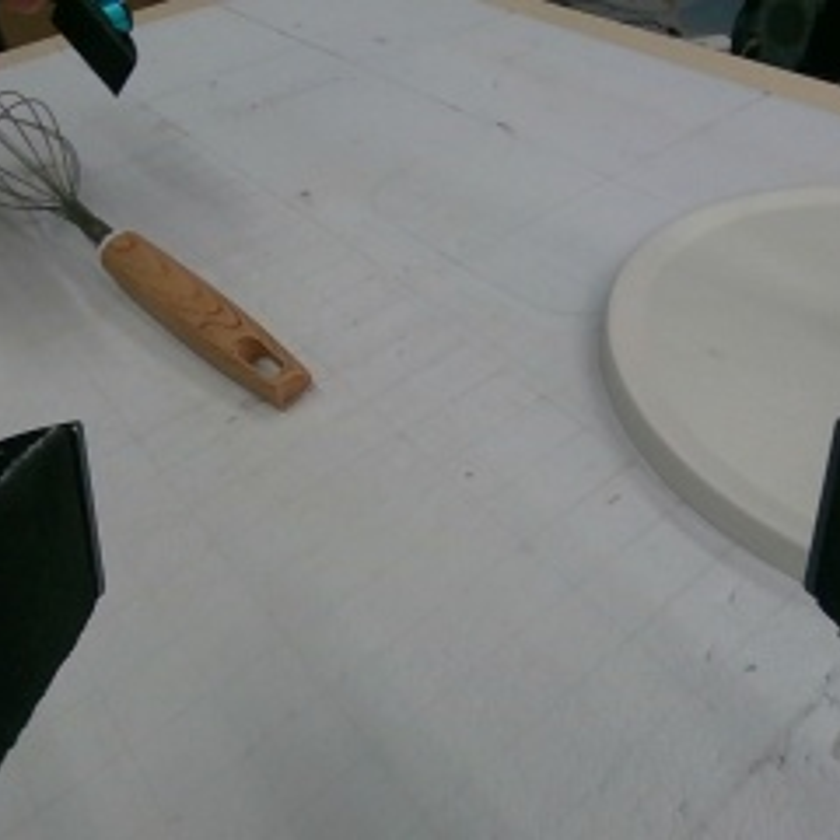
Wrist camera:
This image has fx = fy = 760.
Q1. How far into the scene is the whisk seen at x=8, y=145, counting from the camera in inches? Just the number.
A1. 17.3

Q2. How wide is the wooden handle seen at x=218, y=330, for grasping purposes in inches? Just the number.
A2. 0.8

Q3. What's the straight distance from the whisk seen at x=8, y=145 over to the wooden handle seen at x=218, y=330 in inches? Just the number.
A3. 10.1

